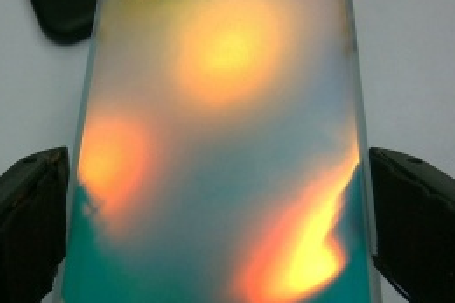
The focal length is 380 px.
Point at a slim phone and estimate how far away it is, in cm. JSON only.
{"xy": [221, 165], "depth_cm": 8.5}
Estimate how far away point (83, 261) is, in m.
0.08
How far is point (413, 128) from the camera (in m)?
0.14
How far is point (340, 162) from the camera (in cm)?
8.4
